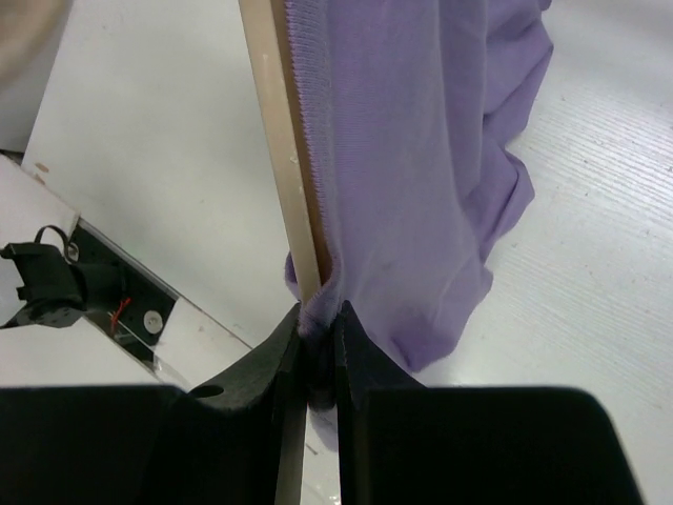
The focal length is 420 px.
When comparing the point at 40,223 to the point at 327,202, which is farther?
the point at 40,223

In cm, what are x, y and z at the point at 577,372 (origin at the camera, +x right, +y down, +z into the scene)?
(20.9, 10.3, 36.0)

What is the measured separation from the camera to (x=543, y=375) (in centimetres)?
37.0

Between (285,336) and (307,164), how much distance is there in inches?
1.78

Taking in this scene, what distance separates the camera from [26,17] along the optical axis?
588 mm

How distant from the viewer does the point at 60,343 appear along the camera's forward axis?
605 mm

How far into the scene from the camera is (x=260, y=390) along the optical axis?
7.2cm

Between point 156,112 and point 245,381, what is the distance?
53.5cm

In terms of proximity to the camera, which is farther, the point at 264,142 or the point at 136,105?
the point at 136,105

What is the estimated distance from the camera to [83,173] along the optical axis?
57.5cm

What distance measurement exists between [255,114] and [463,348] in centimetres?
33.7

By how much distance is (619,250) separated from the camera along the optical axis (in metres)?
0.345

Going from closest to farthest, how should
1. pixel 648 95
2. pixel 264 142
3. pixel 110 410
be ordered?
pixel 110 410 < pixel 648 95 < pixel 264 142

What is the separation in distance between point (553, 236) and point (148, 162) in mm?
475

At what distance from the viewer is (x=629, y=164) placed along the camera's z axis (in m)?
0.341

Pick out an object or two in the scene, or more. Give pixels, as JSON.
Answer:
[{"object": "hanger", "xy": [280, 158]}]

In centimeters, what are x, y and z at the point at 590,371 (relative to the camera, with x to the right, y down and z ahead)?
(21.8, 10.1, 35.6)

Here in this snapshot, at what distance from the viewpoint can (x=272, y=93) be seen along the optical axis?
0.101 m
